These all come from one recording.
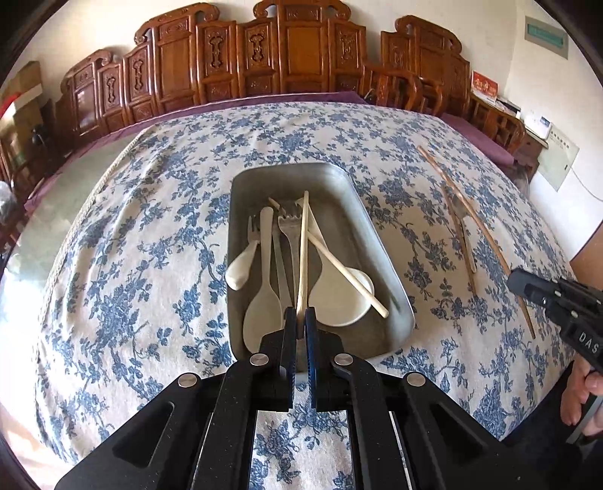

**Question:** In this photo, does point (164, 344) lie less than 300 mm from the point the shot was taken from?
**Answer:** yes

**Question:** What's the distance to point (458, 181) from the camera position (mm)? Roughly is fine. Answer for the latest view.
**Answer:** 348 mm

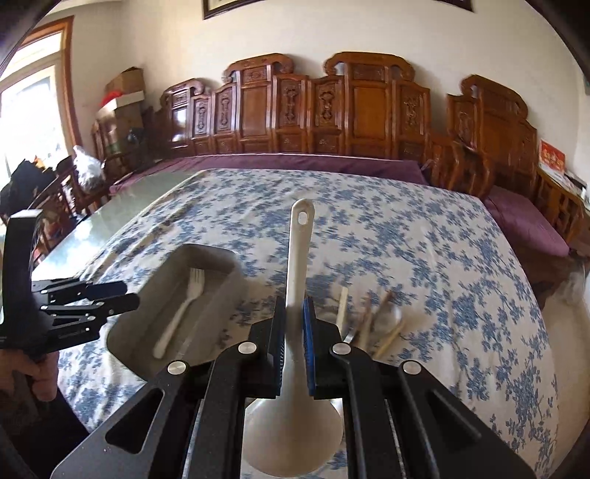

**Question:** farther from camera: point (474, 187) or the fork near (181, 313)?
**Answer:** point (474, 187)

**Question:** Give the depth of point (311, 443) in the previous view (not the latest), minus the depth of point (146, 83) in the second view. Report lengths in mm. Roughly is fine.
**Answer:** -1230 mm

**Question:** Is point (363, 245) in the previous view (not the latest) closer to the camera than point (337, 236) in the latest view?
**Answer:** yes

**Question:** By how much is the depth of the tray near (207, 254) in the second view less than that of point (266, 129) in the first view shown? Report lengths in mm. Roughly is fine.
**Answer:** 97 mm

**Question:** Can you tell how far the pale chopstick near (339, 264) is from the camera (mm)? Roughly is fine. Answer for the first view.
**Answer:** 188 mm

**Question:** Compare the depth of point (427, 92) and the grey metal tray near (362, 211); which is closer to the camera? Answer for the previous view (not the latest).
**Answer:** the grey metal tray near (362, 211)

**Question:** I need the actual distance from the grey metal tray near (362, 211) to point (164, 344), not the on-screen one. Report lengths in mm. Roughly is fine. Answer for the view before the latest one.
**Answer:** 219 mm

